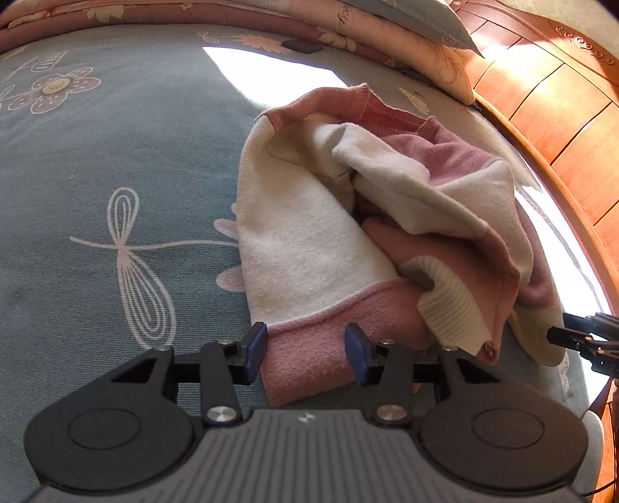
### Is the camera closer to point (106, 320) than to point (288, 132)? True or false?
True

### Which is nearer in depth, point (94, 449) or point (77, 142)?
Point (94, 449)

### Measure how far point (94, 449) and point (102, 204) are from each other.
0.210 m

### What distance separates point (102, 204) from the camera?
0.188 m

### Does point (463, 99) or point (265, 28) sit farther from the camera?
Point (463, 99)

